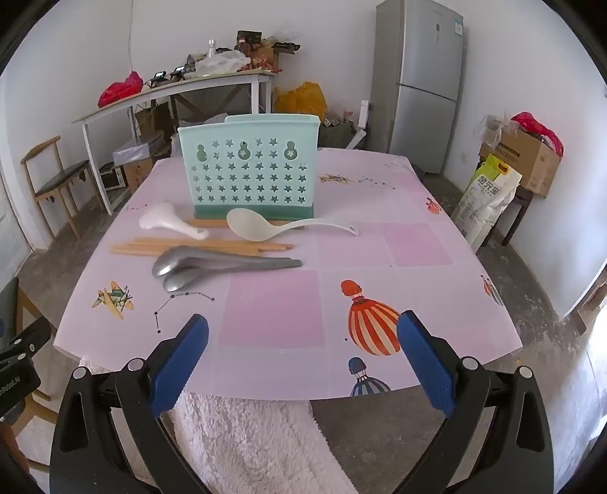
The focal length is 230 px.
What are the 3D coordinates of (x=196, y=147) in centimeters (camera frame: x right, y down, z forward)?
(-13.5, -13.6, 26.3)

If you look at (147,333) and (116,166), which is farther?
(116,166)

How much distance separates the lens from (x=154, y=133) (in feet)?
4.214

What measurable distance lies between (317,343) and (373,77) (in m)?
2.369

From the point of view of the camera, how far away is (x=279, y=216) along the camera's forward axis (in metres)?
0.333

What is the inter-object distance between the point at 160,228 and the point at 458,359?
1.242ft

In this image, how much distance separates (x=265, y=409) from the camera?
159 millimetres

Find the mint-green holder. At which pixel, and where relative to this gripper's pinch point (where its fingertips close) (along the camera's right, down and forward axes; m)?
[249, 167], offset (-0.068, -0.146, 0.157)

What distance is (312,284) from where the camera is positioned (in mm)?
249

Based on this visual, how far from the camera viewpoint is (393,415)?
44.3cm

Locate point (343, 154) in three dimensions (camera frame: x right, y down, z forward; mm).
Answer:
(118, -260, 581)

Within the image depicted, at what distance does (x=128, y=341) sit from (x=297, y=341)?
0.567ft

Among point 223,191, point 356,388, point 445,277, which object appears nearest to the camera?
point 356,388

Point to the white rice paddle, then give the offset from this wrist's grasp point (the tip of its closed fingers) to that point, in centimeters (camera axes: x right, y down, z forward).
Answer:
(167,224), offset (-20.0, -7.6, 17.9)

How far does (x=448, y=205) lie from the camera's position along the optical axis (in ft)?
4.655

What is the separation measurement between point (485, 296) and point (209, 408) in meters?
0.333

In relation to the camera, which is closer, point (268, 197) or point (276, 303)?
point (276, 303)

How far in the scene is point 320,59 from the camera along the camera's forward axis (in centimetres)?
160.4

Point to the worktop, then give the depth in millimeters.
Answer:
(379, 243), 306 millimeters

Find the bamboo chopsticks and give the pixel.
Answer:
(197, 245)

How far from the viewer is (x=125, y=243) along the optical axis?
0.285 meters
